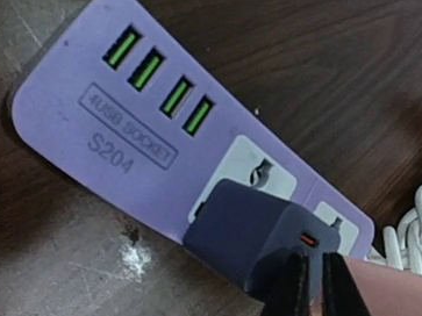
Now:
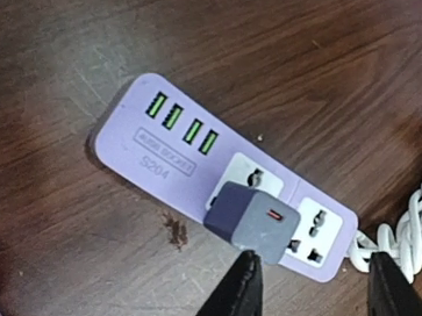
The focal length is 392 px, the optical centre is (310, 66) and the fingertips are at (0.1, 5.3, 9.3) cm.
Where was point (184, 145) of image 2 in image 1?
[161, 119]
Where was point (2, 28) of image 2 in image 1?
out of view
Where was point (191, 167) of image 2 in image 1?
[169, 155]
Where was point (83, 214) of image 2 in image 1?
out of view
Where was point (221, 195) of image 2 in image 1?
[213, 201]
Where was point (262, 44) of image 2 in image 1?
out of view
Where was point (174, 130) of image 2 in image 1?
[147, 93]
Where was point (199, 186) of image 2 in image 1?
[179, 186]
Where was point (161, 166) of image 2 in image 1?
[121, 152]
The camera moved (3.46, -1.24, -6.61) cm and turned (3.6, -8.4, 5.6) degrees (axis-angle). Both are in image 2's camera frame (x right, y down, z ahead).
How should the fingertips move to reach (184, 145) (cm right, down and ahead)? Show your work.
Same point in image 1: (161, 119)
Lens distortion: large, but it mostly cancels out here
Without the rotation = (161, 119) rotated by (-3.6, 8.4, -5.6) degrees = (229, 153)
Shift in x = 229 - 184 = 45 px
Pixels from centre = 229 - 310 = -81 px
Depth = (focal length · move right - pixels from centre · move ahead) / shift = (392 · 3.46 - (-81) · (-6.61)) / 45 = (1356.32 - 535.41) / 45 = 820.91 / 45 = 18.2 cm
Right of the camera ≈ -6.2 cm
Down from the camera ≈ 3.9 cm
Offset = (right, down, depth) - fingertips = (-6.2, 3.9, 18.2) - (0.1, 5.3, 9.3) = (-6.3, -1.4, 8.9) cm
Would closing now pinch that exact spot? no
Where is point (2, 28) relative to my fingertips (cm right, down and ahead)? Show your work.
Same point in image 1: out of view, so can't triangulate
Estimated depth ≈ 15.3 cm
Right of the camera ≈ -15.3 cm
Down from the camera ≈ -1.9 cm
Offset = (right, down, depth) - fingertips = (-15.3, -1.9, 15.3) - (0.1, 5.3, 9.3) = (-15.4, -7.2, 6.0) cm
Would closing now pinch that exact spot? no
